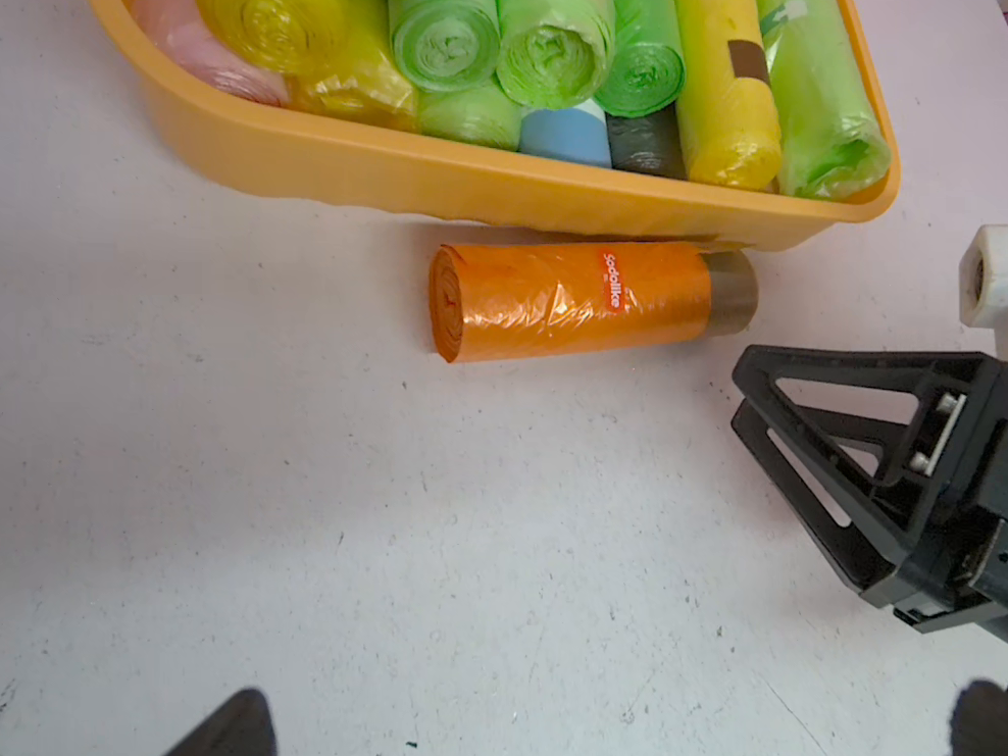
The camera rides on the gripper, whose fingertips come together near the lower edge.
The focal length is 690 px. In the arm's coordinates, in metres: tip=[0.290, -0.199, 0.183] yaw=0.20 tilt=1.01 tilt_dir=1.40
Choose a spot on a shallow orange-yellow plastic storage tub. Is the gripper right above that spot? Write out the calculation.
Shallow orange-yellow plastic storage tub: at (266, 150)
Spot straight below the gripper: (358, 706)
Gap right in the image ~ -0.061 m
Gap up in the image ~ 0.152 m
Image right, in the arm's axes = (cos(yaw), sin(yaw)) = (cos(0.20), sin(0.20)) = (0.980, 0.199)
Image up, in the arm's axes = (-sin(yaw), cos(yaw)) = (-0.199, 0.980)
Move = gap right * image right + gap up * image up = -0.061 * (0.980, 0.199) + 0.152 * (-0.199, 0.980) = (-0.090, 0.137) m
Goal = tip + move = (0.290, -0.199) + (-0.090, 0.137) = (0.200, -0.062) m
Length of the move = sqrt((-0.090)**2 + 0.137**2) = 0.164 m
Lined up (within 0.02 m)? 0.164 >= 0.02, so no
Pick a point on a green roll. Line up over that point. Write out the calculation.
Green roll: at (830, 141)
Spot straight below the gripper: (358, 706)
Gap right in the image ~ 0.160 m
Gap up in the image ~ 0.217 m
Image right, in the arm's axes = (cos(yaw), sin(yaw)) = (cos(0.20), sin(0.20)) = (0.980, 0.199)
Image up, in the arm's axes = (-sin(yaw), cos(yaw)) = (-0.199, 0.980)
Move = gap right * image right + gap up * image up = 0.160 * (0.980, 0.199) + 0.217 * (-0.199, 0.980) = (0.114, 0.244) m
Goal = tip + move = (0.290, -0.199) + (0.114, 0.244) = (0.404, 0.045) m
Length of the move = sqrt(0.114**2 + 0.244**2) = 0.269 m
Lined up already (within 0.02 m)? 0.269 >= 0.02, so no
